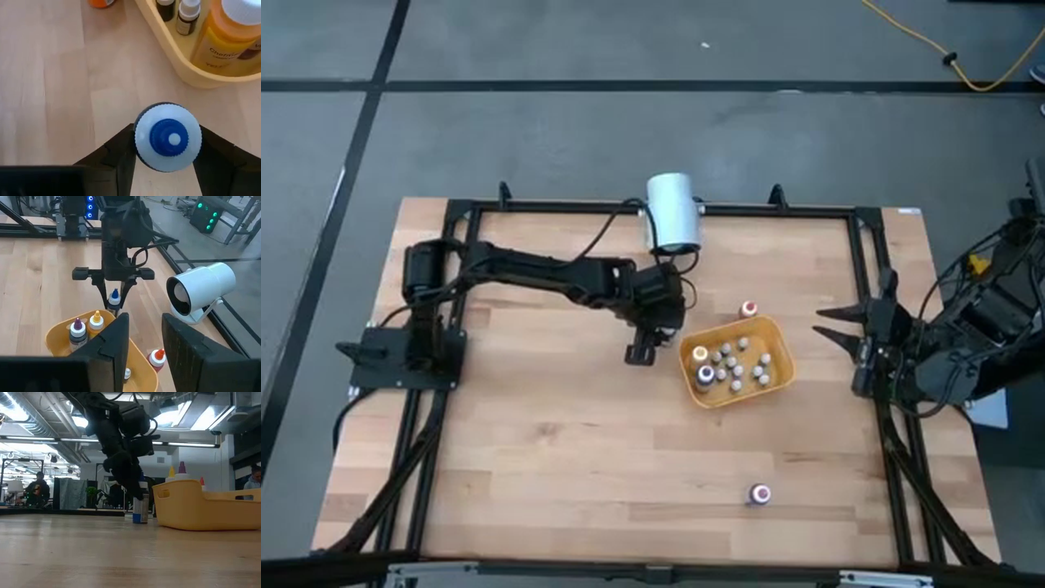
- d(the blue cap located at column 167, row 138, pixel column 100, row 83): 0.125 m
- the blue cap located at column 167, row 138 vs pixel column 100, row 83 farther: pixel column 100, row 83
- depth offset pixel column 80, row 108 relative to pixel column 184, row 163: 0.108 m
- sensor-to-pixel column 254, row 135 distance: 0.146 m
